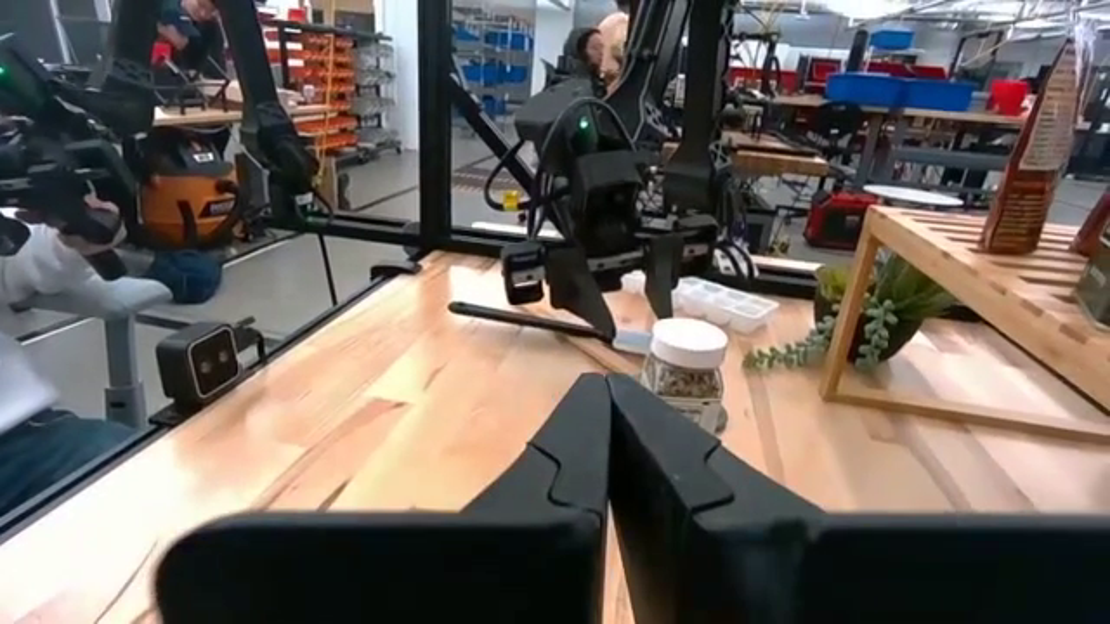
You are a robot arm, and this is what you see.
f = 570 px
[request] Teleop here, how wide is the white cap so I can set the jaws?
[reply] 4.3 cm
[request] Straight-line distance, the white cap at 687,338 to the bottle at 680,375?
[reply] 2.1 cm
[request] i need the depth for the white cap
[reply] 32.4 cm
